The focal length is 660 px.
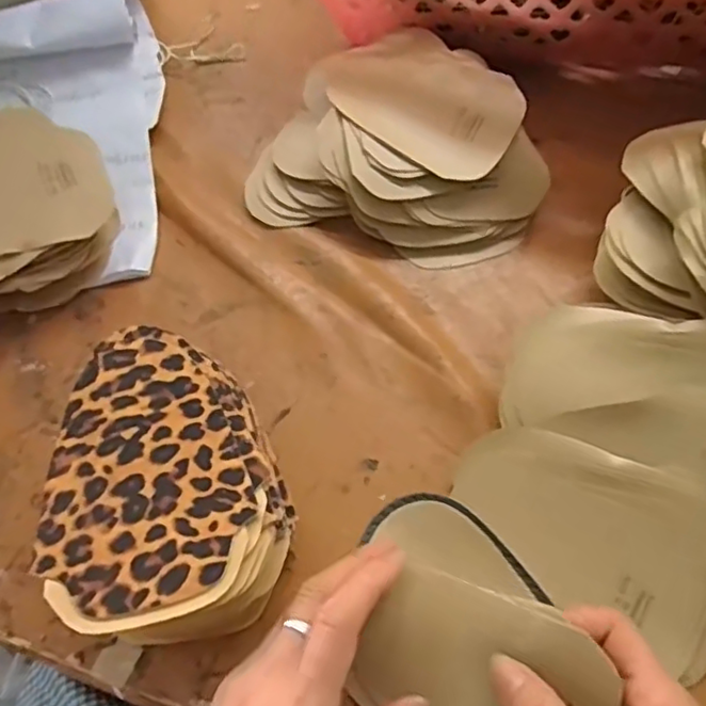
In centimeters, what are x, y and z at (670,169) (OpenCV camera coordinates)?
(18.5, -10.7, 38.3)

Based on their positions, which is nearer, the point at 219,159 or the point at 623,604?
the point at 623,604

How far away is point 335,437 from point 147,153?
0.26 m

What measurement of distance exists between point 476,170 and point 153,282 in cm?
23.1

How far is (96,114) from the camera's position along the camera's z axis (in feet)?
1.63

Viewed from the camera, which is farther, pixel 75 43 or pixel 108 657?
pixel 75 43

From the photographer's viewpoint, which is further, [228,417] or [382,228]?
[382,228]

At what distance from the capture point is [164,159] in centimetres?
49.0

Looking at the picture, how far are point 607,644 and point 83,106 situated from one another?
49.7cm

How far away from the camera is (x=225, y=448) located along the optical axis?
0.32 metres

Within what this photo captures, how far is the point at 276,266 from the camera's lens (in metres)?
0.45

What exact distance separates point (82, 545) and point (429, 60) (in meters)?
0.38

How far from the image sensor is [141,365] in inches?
13.39

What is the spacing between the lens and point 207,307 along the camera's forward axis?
1.444ft

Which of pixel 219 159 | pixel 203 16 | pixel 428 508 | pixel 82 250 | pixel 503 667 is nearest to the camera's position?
pixel 503 667

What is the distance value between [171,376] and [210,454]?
0.05m

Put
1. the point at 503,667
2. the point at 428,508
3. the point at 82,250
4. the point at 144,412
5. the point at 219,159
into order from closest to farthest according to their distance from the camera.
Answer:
the point at 503,667 < the point at 144,412 < the point at 428,508 < the point at 82,250 < the point at 219,159

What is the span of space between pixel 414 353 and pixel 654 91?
0.29m

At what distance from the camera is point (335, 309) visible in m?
0.43

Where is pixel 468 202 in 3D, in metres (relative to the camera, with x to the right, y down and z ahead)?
(0.078, -0.101, 0.440)

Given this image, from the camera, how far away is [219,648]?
1.133 ft

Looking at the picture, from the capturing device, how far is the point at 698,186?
367 millimetres

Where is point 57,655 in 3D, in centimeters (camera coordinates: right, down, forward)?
(-15.7, 16.1, 34.8)
